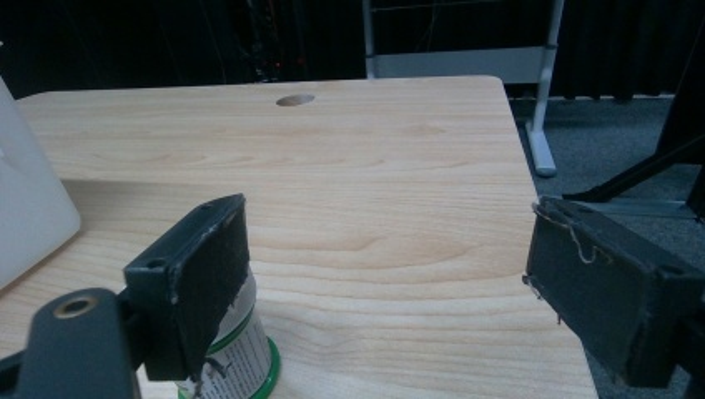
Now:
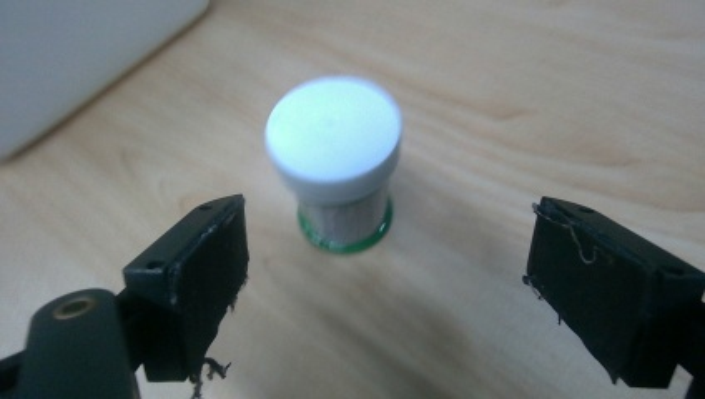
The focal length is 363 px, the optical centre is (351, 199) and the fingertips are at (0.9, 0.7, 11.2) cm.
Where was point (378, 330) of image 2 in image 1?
out of view
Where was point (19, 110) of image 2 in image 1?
out of view
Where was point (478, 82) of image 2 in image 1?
[334, 228]
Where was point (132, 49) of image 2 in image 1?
out of view
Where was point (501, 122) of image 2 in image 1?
[360, 251]
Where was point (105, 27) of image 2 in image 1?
out of view
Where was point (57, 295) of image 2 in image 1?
out of view
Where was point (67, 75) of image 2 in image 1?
out of view
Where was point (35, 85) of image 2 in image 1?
out of view
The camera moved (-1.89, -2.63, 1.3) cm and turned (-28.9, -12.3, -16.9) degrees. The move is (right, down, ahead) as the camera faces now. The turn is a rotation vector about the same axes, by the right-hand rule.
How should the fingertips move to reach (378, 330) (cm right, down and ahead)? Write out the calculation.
Same point in image 1: out of view, so can't triangulate
Estimated depth ≈ 12.8 cm
Right of the camera = (x - centre x) × depth / focal length = (378 - 351) × 12.8 / 363 = 1.0 cm
Down from the camera = (y - centre y) × depth / focal length = (330 - 199) × 12.8 / 363 = 4.6 cm
From the fingertips = (right, down, depth) - fingertips = (1.0, 4.6, 12.8) - (0.9, 0.7, 11.2) = (0.1, 3.9, 1.6) cm
Between the fingers? no
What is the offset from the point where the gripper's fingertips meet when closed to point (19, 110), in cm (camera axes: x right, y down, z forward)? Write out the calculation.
Same point in image 1: out of view, so can't triangulate
Estimated depth ≈ 17.0 cm
Right of the camera ≈ -15.7 cm
Down from the camera ≈ -4.2 cm
From the fingertips = (right, down, depth) - fingertips = (-15.7, -4.2, 17.0) - (0.9, 0.7, 11.2) = (-16.6, -4.9, 5.8) cm
Between the fingers? no
